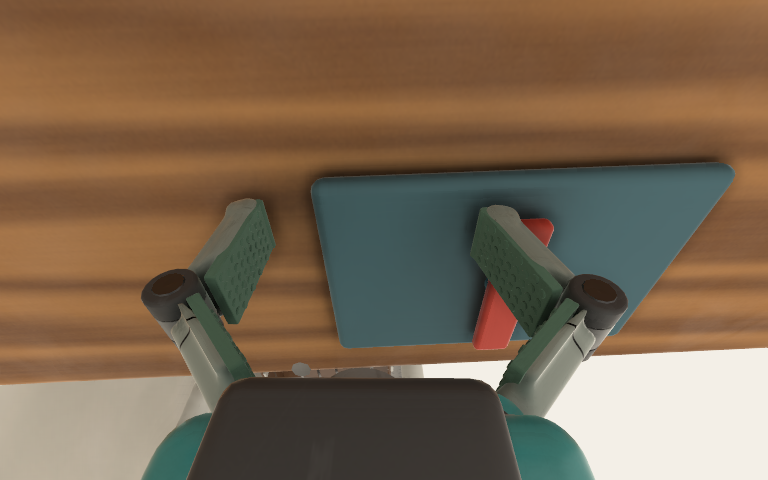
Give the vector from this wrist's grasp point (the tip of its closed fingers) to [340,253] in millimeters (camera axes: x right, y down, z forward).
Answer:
(-19, 14, 13)

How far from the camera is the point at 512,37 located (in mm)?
107

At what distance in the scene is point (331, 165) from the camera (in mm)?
134

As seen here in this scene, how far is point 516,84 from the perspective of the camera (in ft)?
0.383

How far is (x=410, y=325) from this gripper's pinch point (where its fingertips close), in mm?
79

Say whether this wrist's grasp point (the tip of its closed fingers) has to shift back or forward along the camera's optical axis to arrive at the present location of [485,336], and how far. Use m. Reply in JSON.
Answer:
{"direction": "forward", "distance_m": 0.039}

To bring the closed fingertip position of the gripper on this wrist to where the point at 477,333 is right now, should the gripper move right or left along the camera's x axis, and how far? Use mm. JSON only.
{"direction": "right", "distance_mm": 53}

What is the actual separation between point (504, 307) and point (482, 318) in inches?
0.54

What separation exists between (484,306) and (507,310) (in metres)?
0.011

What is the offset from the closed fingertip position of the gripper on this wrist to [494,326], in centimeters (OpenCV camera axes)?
(6.0, 5.3, 3.3)

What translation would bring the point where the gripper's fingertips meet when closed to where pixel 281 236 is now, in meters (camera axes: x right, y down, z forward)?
(-0.049, 0.006, 0.021)

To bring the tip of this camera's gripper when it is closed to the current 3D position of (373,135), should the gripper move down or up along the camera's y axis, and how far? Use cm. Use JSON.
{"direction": "up", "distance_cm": 3.4}

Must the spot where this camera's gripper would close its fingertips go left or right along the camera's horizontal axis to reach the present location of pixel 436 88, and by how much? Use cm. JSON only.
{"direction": "right", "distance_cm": 2.1}

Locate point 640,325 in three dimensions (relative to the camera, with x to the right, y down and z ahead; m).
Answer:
(0.175, 0.058, 0.218)

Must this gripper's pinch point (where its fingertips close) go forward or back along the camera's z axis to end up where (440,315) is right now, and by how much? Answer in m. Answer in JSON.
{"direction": "forward", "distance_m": 0.046}

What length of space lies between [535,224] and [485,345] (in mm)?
84

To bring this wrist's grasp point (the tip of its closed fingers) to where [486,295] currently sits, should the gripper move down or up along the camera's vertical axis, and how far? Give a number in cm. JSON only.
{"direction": "down", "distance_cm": 3.5}

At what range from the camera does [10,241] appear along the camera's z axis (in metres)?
0.152

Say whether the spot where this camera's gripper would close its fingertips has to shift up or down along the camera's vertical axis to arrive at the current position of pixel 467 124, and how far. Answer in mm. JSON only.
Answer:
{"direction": "up", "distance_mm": 38}

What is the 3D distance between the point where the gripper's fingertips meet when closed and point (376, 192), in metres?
0.014
